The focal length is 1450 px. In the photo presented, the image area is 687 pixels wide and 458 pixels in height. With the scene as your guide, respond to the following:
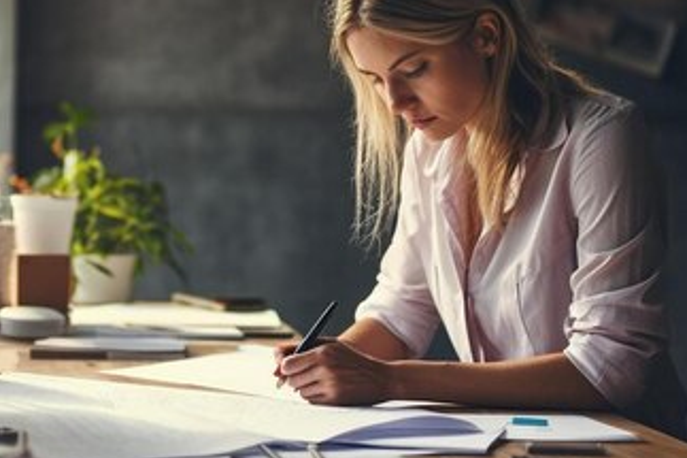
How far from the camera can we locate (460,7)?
2074mm

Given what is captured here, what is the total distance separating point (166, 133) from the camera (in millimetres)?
4329

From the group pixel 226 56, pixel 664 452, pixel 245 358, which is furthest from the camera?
pixel 226 56

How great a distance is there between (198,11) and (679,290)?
1699 mm

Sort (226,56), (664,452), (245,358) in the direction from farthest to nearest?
(226,56) → (245,358) → (664,452)

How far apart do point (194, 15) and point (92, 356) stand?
239 centimetres

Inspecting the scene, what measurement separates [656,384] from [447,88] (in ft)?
1.67

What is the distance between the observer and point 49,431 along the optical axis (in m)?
1.39

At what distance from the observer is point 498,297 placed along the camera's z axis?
2170 mm

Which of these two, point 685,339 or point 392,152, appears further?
point 685,339

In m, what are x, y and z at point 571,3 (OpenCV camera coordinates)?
(0.69, -0.68, 4.45)

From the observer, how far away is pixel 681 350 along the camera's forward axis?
14.9 feet

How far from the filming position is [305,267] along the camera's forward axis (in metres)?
4.41

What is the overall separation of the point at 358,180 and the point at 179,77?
6.56ft

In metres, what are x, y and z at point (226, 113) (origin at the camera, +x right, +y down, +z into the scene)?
(-0.35, -0.34, 4.34)

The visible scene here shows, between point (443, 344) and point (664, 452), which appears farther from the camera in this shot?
point (443, 344)

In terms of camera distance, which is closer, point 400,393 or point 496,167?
point 400,393

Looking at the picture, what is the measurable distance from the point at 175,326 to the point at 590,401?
3.18 feet

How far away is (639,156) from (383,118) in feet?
1.66

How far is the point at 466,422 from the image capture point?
1.56 meters

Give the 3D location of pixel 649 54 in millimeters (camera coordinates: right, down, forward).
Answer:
(924, -529, 4482)

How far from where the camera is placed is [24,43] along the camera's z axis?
4249 millimetres

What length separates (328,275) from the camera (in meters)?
4.42
